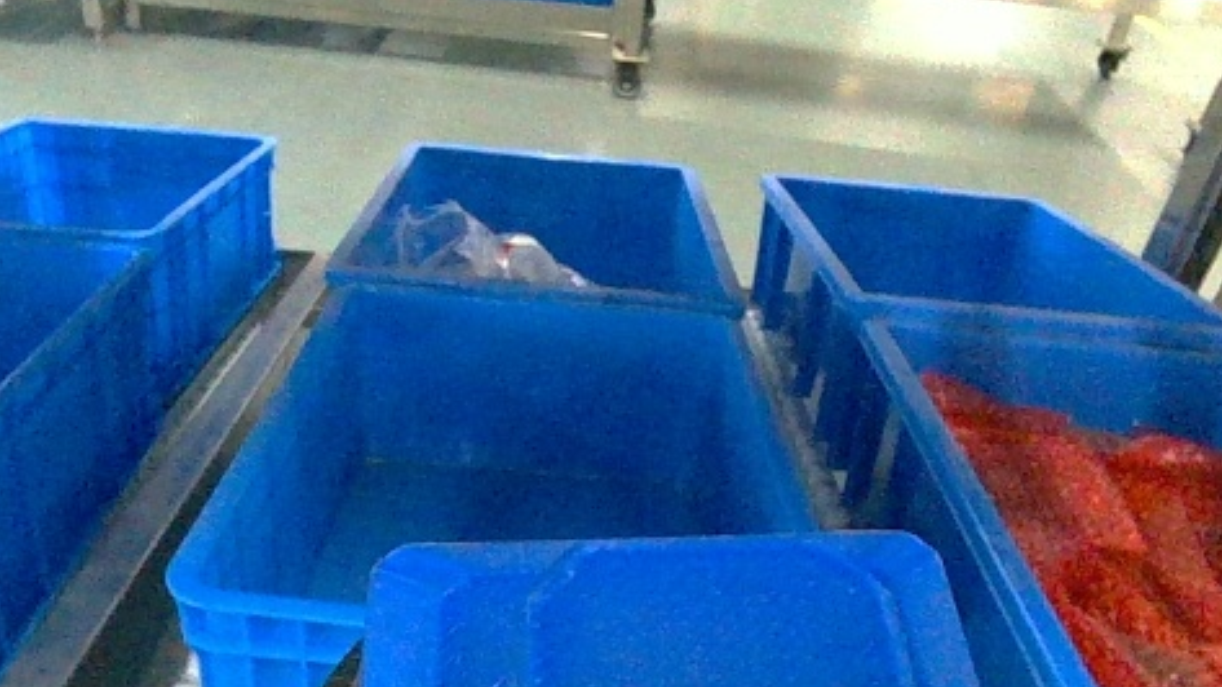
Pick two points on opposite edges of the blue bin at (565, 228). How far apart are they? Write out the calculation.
Real span ≈ 33.9 cm
Endpoints: (364, 211), (722, 242)
Span in pixels = √((722 − 364)² + (242 − 211)²) = 359 px
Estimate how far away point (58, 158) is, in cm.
122.5
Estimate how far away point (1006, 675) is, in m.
0.521
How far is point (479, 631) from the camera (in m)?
0.075
